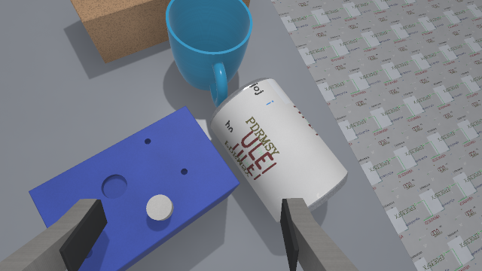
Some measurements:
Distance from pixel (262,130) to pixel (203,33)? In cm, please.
15.3cm
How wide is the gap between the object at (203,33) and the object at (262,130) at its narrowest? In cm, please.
0.4cm
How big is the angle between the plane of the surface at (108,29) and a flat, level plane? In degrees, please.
90°
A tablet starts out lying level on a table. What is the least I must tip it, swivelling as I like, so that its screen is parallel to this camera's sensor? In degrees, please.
22°
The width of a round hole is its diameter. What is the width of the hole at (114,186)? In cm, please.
1.5cm
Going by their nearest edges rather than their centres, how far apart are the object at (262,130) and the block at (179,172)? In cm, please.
1.7cm
